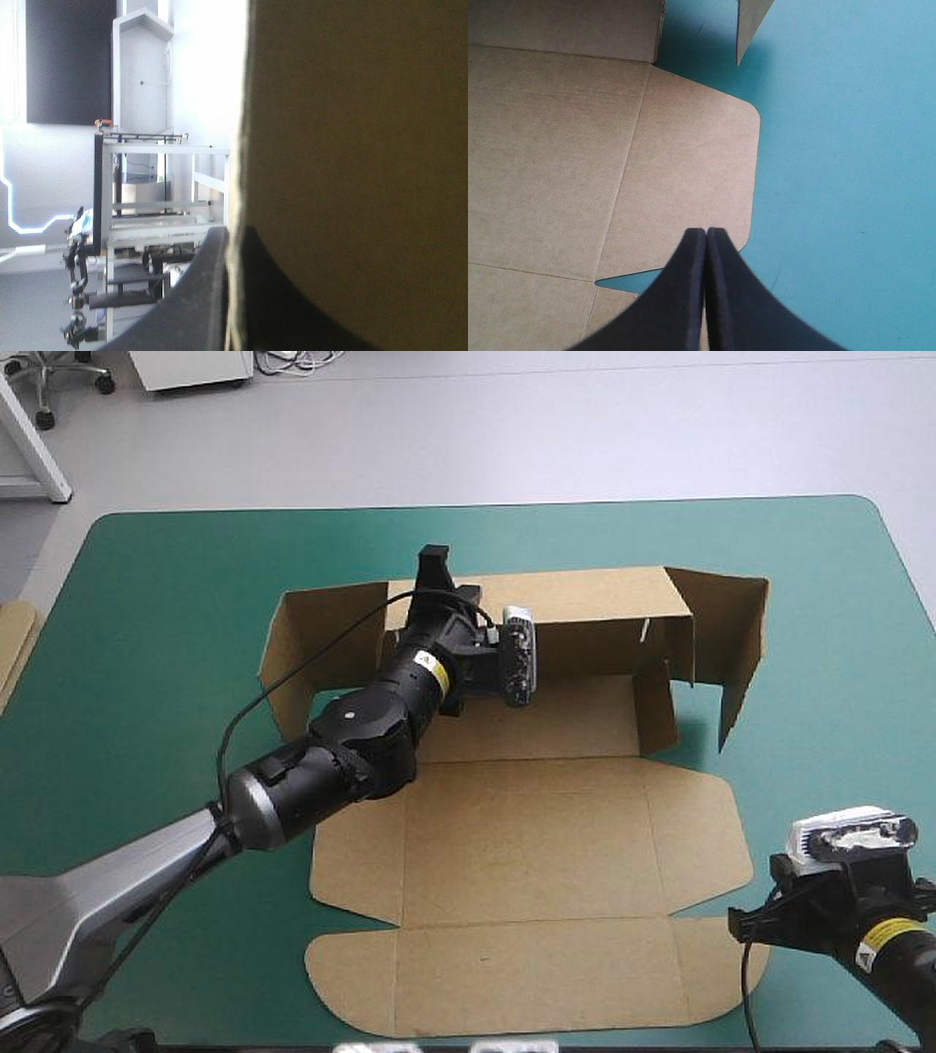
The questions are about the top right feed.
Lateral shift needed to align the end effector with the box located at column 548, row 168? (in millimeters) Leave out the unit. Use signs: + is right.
-117
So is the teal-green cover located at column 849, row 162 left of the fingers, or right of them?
right
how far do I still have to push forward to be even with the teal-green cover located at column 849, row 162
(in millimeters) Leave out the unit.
144
